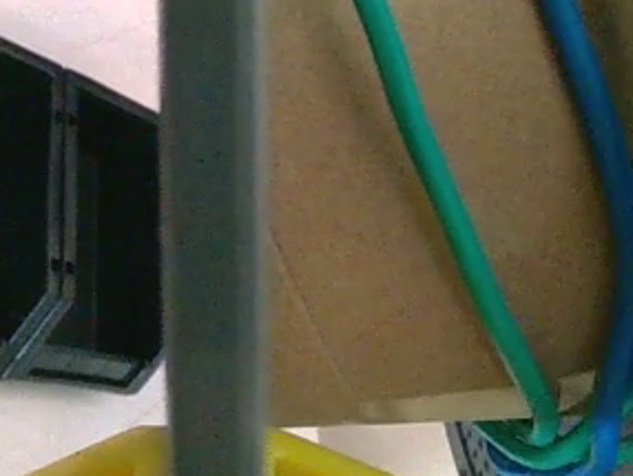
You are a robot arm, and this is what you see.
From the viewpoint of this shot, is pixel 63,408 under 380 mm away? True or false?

false

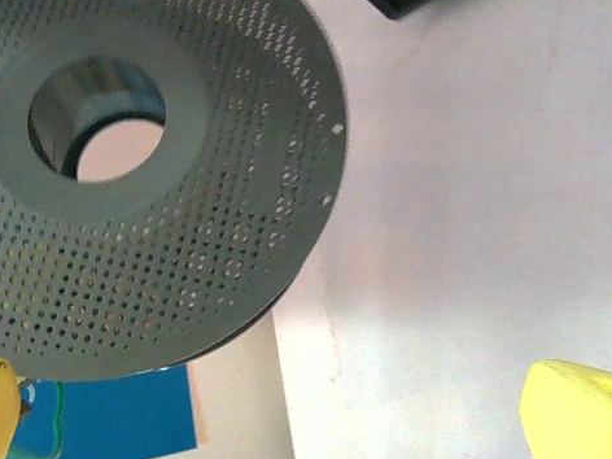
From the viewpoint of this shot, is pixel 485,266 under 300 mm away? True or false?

false

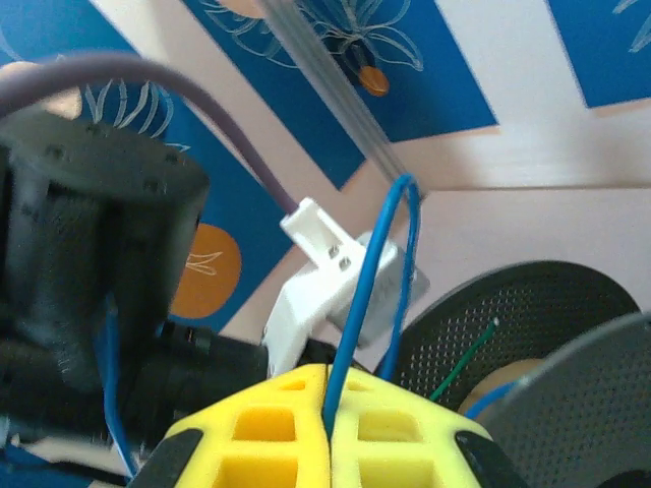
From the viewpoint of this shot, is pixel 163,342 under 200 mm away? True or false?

true

